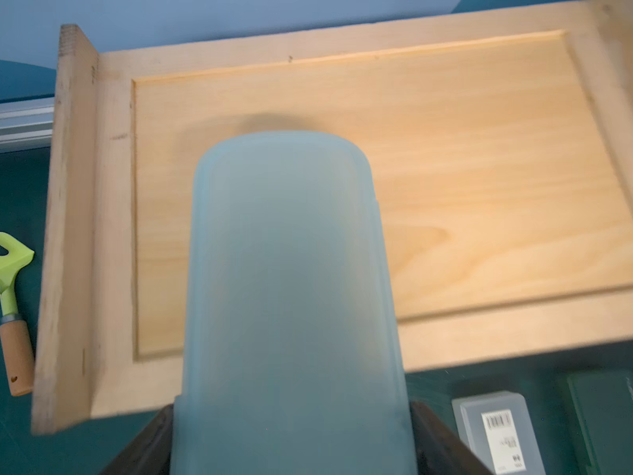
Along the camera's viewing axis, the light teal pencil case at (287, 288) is 8.9 centimeters out.
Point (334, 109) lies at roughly 15.8 centimeters from the camera.
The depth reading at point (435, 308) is 13.3 centimeters.
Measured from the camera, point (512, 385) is 32.3 centimeters away.
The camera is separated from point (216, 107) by 15.2 centimeters.
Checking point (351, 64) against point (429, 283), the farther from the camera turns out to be point (351, 64).
